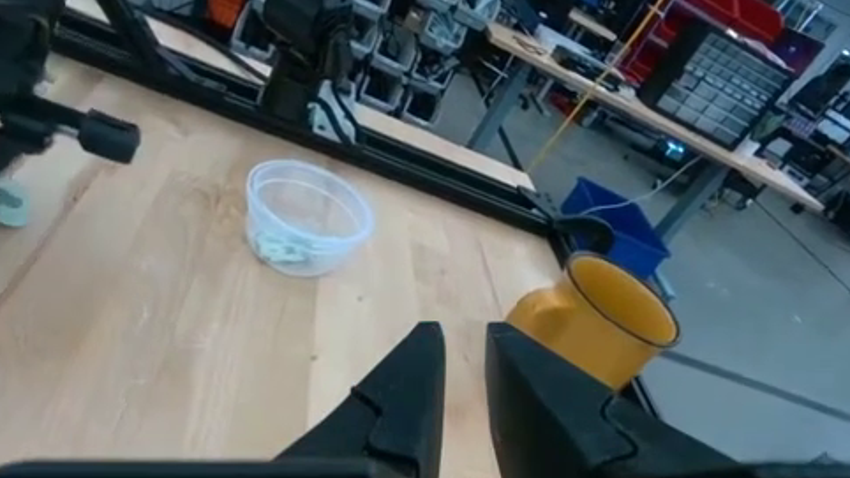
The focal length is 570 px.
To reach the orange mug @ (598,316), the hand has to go right.
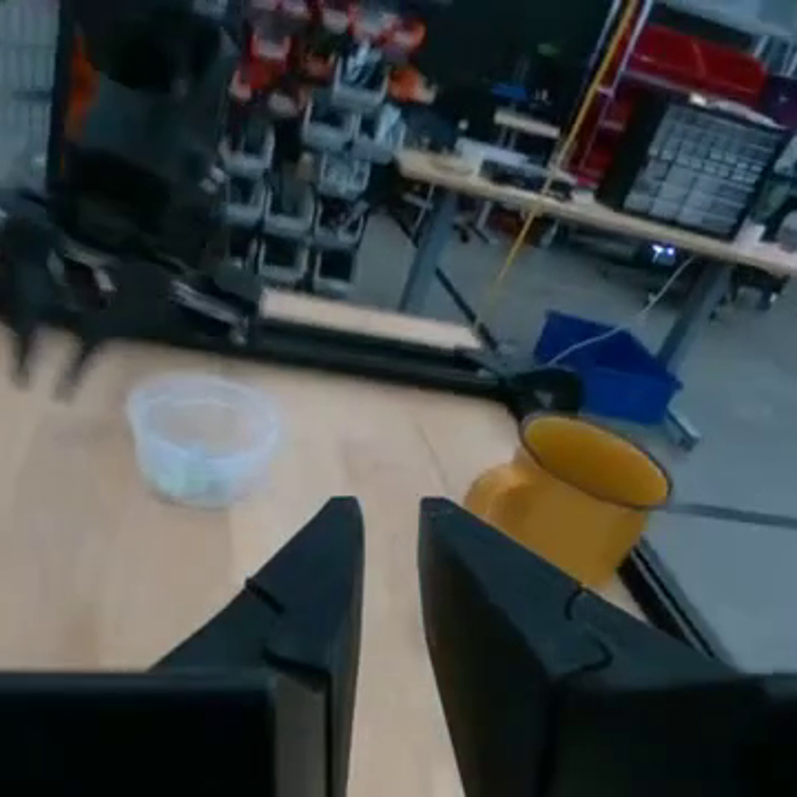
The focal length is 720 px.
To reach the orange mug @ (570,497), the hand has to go right.
